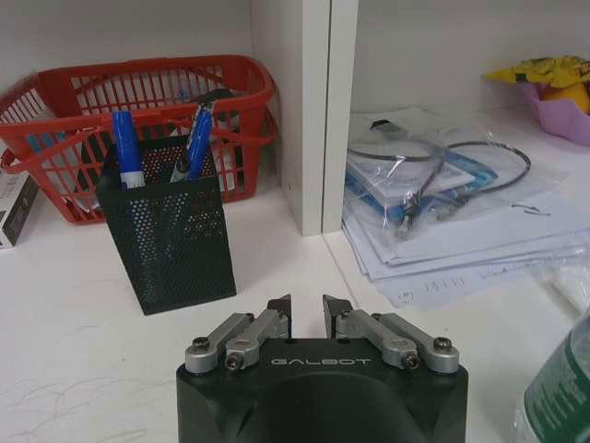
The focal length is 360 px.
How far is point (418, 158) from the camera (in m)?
0.34
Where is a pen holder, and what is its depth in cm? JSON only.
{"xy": [167, 226], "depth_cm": 23.2}
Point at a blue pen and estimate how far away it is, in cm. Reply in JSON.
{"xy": [127, 151], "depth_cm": 24.9}
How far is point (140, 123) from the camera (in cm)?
29.0
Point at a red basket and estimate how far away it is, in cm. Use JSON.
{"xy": [62, 151], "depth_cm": 28.9}
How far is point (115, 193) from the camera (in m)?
0.21
